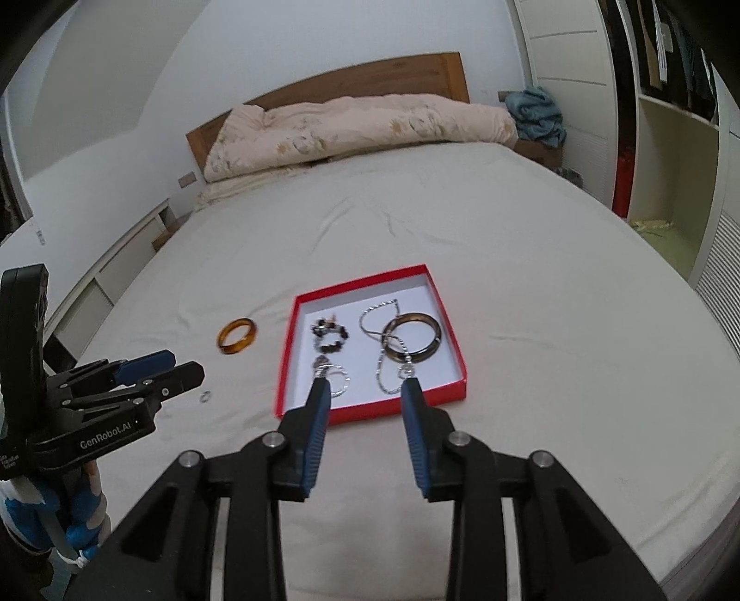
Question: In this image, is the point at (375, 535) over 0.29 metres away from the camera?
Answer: No.

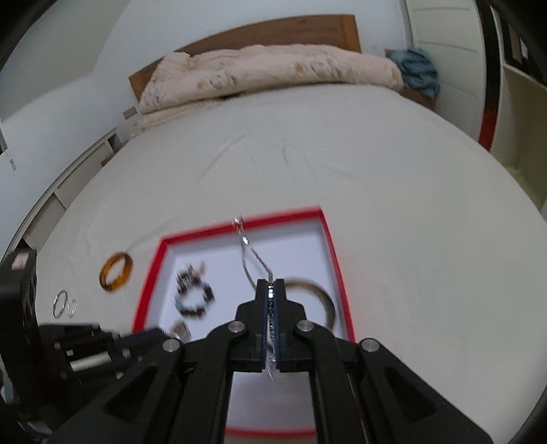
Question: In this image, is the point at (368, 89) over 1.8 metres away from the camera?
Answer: No.

